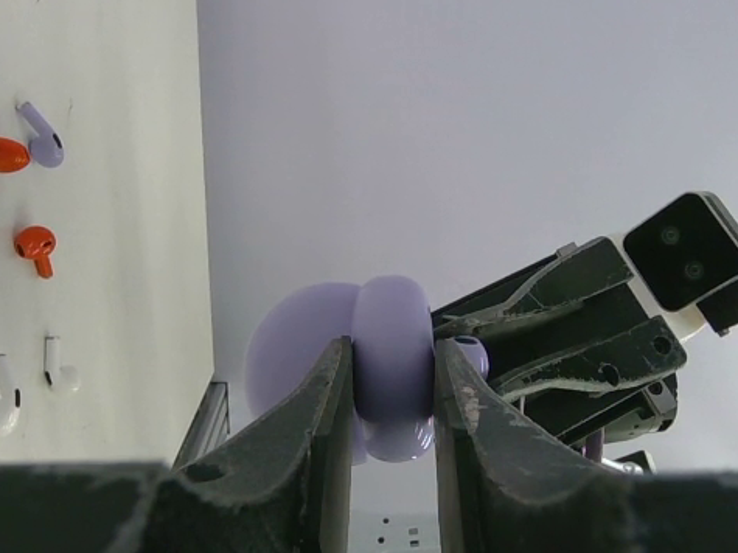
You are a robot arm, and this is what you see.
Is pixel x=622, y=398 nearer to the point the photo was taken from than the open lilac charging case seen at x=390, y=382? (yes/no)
no

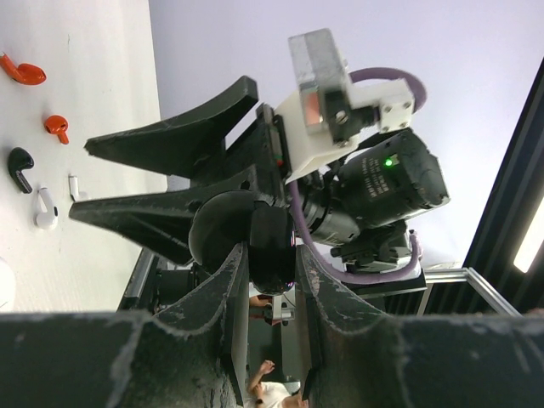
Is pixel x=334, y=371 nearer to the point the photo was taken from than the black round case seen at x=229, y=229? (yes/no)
yes

